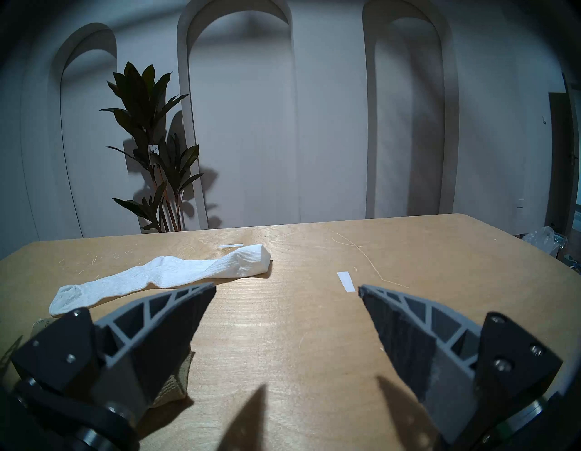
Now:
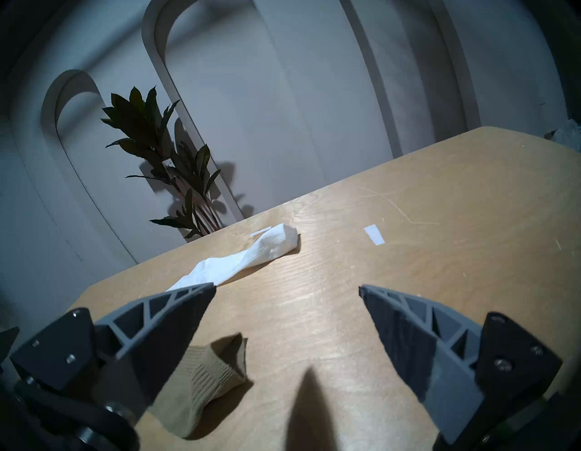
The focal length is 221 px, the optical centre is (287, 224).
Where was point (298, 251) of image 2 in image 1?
[267, 276]
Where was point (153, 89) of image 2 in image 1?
[168, 75]
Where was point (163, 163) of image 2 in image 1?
[149, 147]
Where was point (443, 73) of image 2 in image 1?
[432, 157]
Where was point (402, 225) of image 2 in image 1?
[374, 279]
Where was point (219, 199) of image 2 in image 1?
[190, 202]
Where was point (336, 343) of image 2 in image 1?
[292, 380]
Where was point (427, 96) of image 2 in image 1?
[411, 173]
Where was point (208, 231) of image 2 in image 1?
[168, 229]
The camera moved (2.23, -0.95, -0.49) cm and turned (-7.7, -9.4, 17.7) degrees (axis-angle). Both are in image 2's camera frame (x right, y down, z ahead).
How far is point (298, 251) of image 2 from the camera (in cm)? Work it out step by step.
Match in image 1: (267, 276)
Lens distortion: small
Corrected for the turn = (267, 276) rotated by (7.7, 9.4, -17.7) degrees = (315, 244)
Parallax in x = 315 - 298 = 17 px
Pixels from centre = 315 - 287 = 28 px
Depth = (focal length * move right - pixels from centre * move ahead) / parallax = (221 * 2.23 - 28 * (-0.49)) / 17 = (492.83 - (-13.72)) / 17 = 506.55 / 17 = 29.8 cm
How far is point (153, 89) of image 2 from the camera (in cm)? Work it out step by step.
Match in image 1: (168, 75)
Lens distortion: too large to triangulate
Depth by eye ~ 118.2 cm
